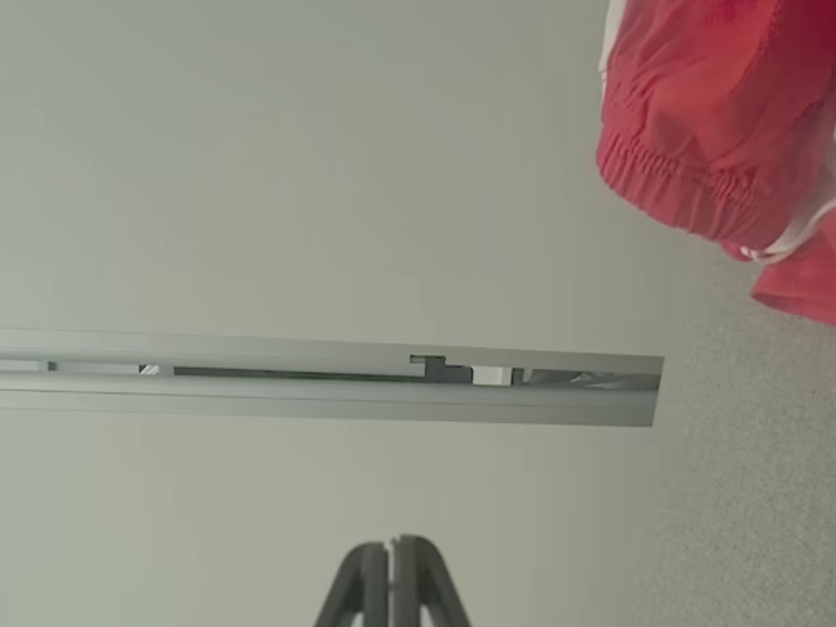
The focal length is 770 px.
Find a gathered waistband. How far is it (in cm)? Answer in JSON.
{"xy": [680, 172], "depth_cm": 21.5}
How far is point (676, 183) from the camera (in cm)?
21.7
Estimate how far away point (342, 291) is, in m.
0.700
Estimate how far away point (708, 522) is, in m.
0.334
